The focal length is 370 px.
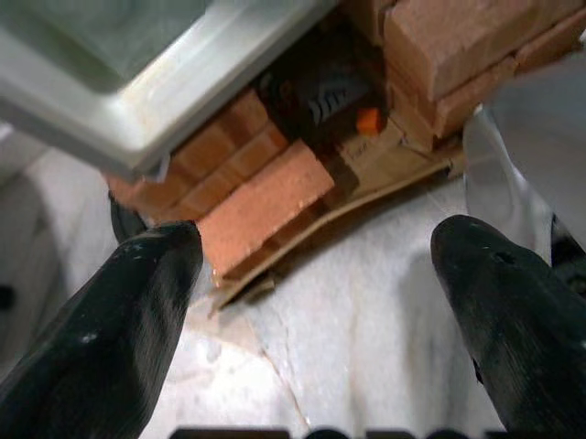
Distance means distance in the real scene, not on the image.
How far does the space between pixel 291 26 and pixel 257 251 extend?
0.283m

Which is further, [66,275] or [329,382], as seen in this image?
[66,275]

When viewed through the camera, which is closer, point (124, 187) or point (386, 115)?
point (124, 187)

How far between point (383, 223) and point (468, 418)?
0.266 metres

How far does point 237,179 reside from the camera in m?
0.526

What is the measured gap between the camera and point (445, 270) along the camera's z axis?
95 mm

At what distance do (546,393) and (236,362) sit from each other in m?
0.536

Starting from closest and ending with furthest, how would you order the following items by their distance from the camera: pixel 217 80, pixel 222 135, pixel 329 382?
pixel 217 80 < pixel 222 135 < pixel 329 382

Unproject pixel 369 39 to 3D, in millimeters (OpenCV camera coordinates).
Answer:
(91, -227, 461)

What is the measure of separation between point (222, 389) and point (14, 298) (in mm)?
532

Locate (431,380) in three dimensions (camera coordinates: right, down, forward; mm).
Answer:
(172, 204, 469)

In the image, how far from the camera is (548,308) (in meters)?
0.061

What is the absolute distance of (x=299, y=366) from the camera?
0.520 meters

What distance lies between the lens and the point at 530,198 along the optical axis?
7.01 inches

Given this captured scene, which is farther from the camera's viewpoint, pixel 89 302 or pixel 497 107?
pixel 497 107

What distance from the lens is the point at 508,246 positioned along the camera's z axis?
0.078 meters

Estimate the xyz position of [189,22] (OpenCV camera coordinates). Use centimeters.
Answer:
(-11.7, -21.4, 39.6)

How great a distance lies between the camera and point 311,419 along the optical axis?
1.629ft

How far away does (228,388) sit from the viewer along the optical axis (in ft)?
1.773

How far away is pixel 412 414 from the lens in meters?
0.465

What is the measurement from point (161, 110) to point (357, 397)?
1.401 ft

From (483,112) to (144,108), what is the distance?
33.0 cm

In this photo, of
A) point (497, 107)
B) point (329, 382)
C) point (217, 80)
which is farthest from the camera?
point (329, 382)
